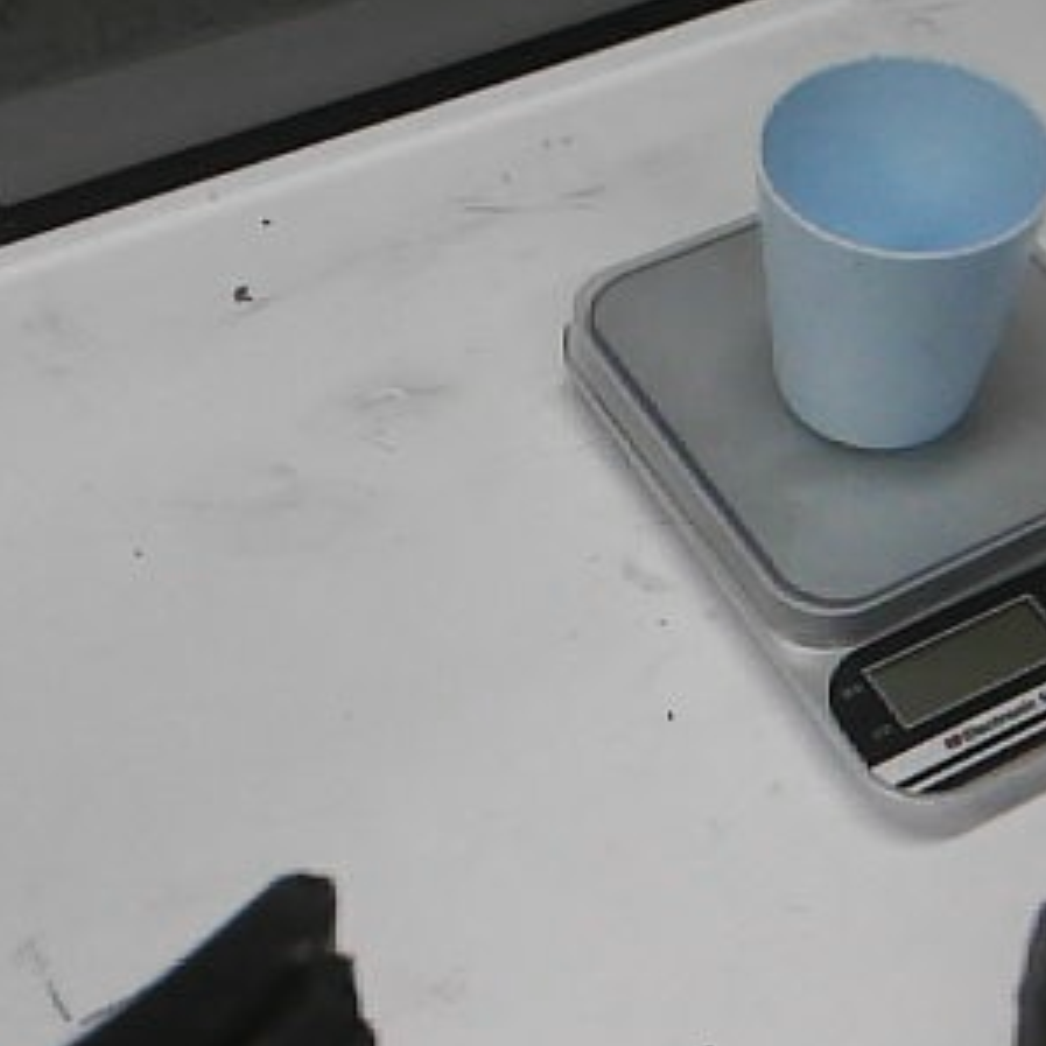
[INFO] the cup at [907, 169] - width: 6.6 cm
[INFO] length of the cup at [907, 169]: 10.0 cm
